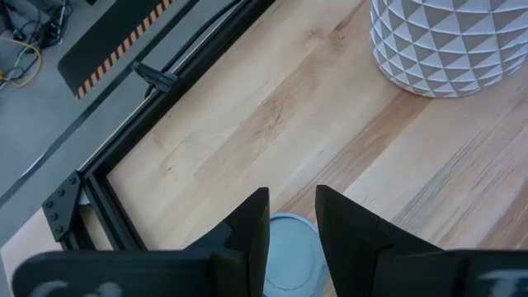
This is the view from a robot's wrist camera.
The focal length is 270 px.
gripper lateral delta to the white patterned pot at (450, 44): 4.4in to the right.
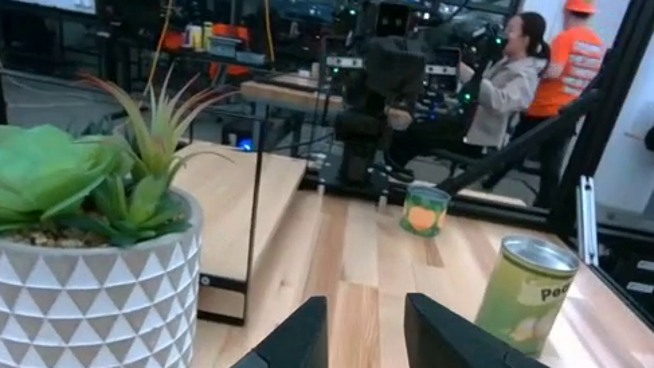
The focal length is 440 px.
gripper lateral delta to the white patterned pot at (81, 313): 5.4in to the left.
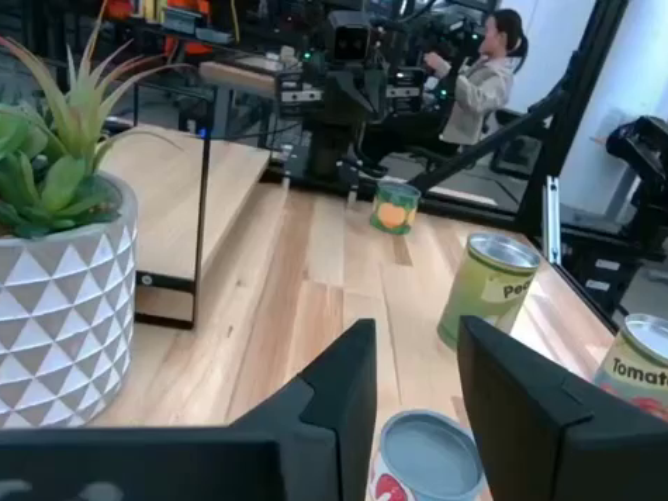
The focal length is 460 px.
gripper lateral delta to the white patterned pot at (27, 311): 6.6in to the left.
